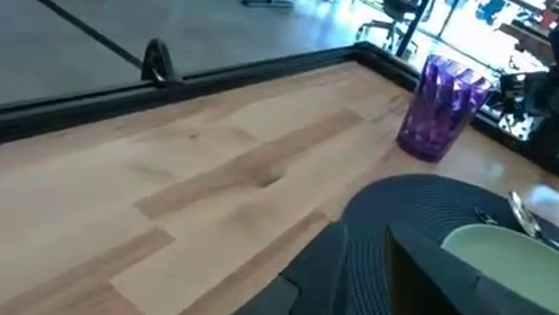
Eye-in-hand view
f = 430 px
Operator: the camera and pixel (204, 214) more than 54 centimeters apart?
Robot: no
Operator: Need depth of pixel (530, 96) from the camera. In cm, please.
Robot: Roughly 50.5 centimeters.
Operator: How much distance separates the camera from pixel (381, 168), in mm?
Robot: About 446 millimeters from the camera.
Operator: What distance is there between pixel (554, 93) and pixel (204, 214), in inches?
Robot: I'd say 17.2 inches.
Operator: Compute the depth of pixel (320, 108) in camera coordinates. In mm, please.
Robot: It's 520 millimeters away.
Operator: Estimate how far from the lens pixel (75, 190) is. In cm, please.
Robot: 29.7 centimeters.
